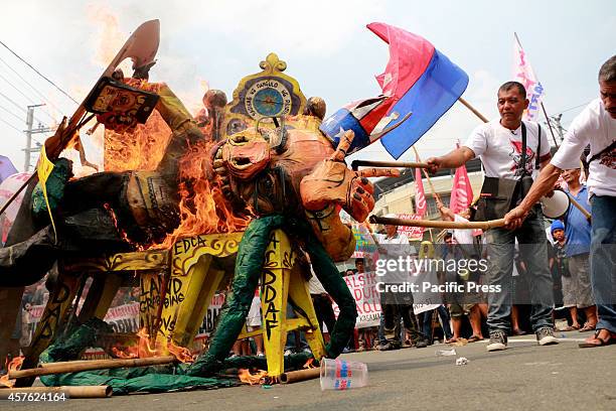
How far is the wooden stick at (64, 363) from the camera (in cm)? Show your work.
Edge pixels: (39, 364), (92, 361)
Real span ~ 33.7 cm
Apparent span = sqrt((92 - 39)**2 + (364 - 361)**2) = 53 px
Focal length ~ 610 px
Depth = focal length * real span / apparent span = 610 * 33.7 / 53 = 387.9 cm
